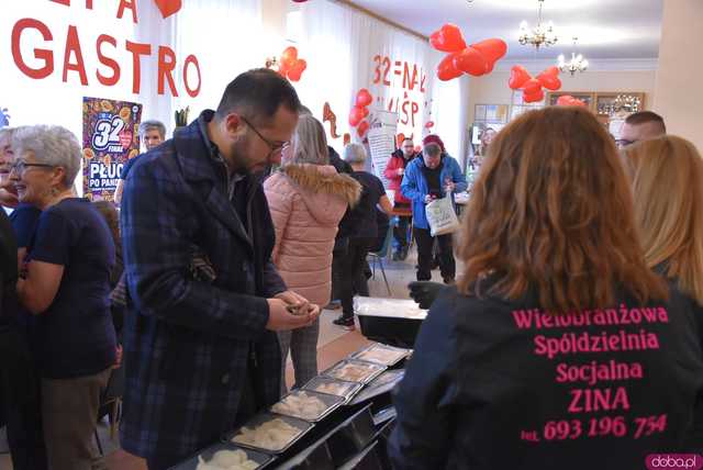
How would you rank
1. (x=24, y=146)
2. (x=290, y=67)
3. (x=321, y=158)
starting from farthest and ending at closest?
(x=290, y=67) → (x=321, y=158) → (x=24, y=146)

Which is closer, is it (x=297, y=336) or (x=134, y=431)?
(x=134, y=431)

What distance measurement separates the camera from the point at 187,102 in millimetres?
5602

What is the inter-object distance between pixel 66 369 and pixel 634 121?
2.62m

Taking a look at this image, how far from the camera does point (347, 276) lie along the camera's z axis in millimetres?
5031

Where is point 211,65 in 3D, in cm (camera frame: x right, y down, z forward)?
(-128, -156, 585)

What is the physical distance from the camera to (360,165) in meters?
5.42

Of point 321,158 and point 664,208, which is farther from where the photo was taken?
point 321,158

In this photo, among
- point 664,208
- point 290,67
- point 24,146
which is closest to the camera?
point 664,208

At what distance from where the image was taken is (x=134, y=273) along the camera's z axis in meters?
1.37

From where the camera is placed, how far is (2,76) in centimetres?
401

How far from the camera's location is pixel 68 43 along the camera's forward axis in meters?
4.38

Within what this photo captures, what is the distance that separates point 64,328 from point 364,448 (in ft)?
3.35

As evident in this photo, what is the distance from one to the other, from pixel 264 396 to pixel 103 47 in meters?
3.86

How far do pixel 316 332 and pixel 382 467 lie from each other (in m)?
1.07

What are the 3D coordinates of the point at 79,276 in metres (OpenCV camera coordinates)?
(-0.84, 0.13, 1.96)

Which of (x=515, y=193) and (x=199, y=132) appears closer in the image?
(x=515, y=193)

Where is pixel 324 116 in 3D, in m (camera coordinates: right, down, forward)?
(-0.33, -1.44, 7.75)

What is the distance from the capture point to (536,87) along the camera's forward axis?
8.66 metres

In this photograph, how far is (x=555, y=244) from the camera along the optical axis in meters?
0.88

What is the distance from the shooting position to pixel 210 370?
1465mm

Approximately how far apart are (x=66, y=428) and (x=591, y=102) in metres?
12.1

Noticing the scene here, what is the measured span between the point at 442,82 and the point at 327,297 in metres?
9.70
